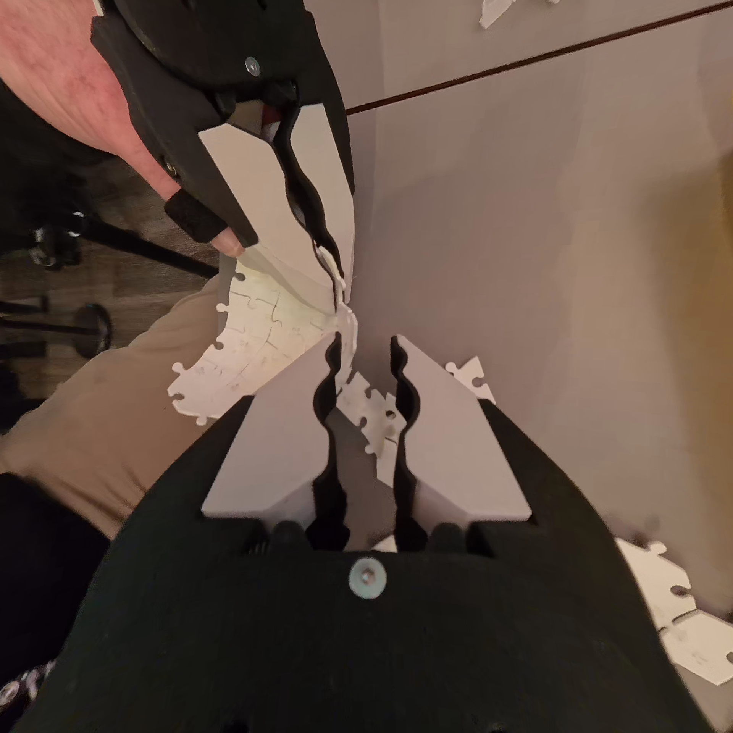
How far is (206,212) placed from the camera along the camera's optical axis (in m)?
0.134

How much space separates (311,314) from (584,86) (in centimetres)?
18.1

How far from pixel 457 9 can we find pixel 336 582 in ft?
0.931

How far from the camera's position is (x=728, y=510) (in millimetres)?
130

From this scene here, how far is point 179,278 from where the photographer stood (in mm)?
1180

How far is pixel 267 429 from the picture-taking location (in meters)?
0.082

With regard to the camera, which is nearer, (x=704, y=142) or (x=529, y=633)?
(x=529, y=633)

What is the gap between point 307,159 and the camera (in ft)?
0.463

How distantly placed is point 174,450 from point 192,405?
0.531 feet

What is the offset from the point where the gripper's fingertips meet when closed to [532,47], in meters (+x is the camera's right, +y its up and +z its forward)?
(0.090, 0.158, 0.015)

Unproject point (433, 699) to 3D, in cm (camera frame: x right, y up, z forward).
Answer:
(0.8, -4.2, 3.8)

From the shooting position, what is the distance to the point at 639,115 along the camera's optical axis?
0.143m

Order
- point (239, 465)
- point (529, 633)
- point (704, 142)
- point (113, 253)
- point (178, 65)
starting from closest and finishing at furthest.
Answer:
point (529, 633)
point (239, 465)
point (178, 65)
point (704, 142)
point (113, 253)

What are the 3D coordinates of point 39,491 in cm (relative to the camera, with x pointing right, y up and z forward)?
(-30.2, -11.5, 28.4)

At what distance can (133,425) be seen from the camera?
29.8 cm

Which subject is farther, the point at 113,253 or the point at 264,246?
the point at 113,253

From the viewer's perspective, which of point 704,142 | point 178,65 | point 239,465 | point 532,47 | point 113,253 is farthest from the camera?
point 113,253

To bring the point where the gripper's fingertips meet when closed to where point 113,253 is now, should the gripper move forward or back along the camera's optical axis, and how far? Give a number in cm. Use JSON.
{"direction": "forward", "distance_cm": 115.8}

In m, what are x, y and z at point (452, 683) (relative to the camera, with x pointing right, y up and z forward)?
(0.011, -0.041, 0.040)

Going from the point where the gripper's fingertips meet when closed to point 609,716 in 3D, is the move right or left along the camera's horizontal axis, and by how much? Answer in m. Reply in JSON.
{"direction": "right", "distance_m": 0.029}

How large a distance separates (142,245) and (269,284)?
46.0 cm

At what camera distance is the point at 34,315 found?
149.7 cm

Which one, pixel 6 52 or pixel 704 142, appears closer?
pixel 6 52

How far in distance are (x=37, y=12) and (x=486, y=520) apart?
8.23 inches

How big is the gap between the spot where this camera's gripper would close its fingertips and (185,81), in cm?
11.5

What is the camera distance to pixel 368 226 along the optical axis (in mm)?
188

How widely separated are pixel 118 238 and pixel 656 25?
61.6 cm
